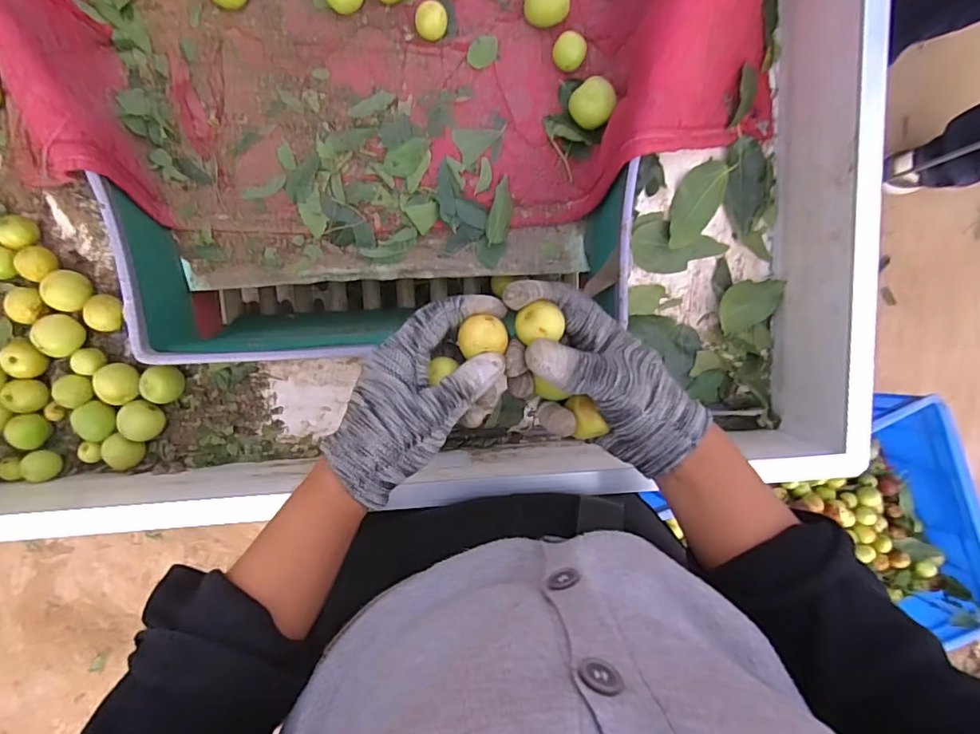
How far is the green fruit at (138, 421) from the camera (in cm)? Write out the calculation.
Opposite edges: (115, 421), (166, 421)
Actual size ≈ 4.7 cm
Size in the image = 166 - 115 = 51 px
Focal length ≈ 520 px
Depth = focal length × actual size / size in the image = 520 × 4.7 / 51 = 47.9 cm
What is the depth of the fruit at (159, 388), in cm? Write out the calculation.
Opposite edges: (138, 385), (185, 385)
Actual size ≈ 4.3 cm
Size in the image = 185 - 138 = 47 px
Depth = focal length × actual size / size in the image = 520 × 4.3 / 47 = 47.6 cm
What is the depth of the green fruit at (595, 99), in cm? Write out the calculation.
Opposite edges: (592, 76), (592, 130)
Actual size ≈ 4.9 cm
Size in the image = 130 - 76 = 54 px
Depth = focal length × actual size / size in the image = 520 × 4.9 / 54 = 47.2 cm
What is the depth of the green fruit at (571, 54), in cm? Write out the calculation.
Opposite edges: (569, 30), (569, 73)
Actual size ≈ 3.8 cm
Size in the image = 73 - 30 = 43 px
Depth = focal length × actual size / size in the image = 520 × 3.8 / 43 = 46.0 cm
